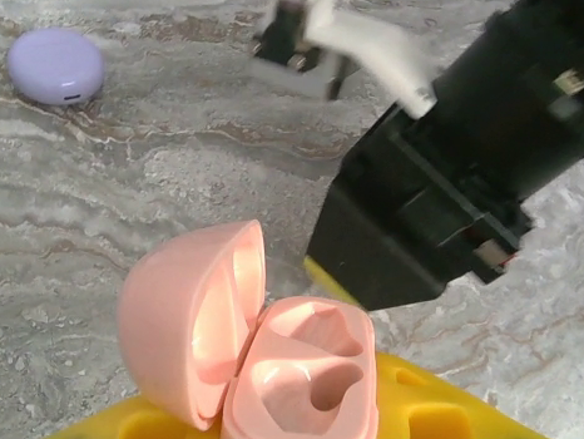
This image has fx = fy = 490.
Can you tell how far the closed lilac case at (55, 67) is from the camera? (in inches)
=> Approximately 10.3 in.
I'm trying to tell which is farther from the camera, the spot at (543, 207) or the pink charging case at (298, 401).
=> The spot at (543, 207), it's more distant.
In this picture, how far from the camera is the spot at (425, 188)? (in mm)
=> The spot at (425, 188) sits about 158 mm away.
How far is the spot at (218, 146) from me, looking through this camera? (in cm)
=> Roughly 29.2 cm.
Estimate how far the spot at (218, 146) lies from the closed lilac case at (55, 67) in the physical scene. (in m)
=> Best guess: 0.099 m.
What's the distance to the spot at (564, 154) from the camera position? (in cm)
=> Somewhere near 15.2 cm.
